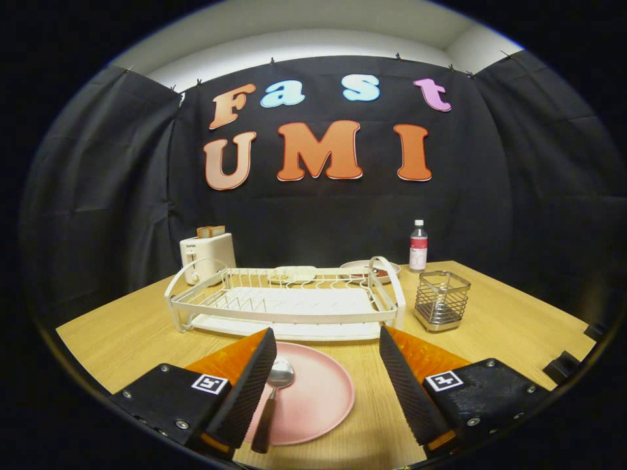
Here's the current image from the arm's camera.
distance from camera to point column 433, row 322 - 28.7 cm
range to the bottle at column 417, row 246 - 61.6 cm
Euclidean distance the spoon at column 273, row 397 to the white dish rack at column 287, row 303 - 27.6 cm
the white toaster at column 204, row 252 distance from lens - 55.9 cm
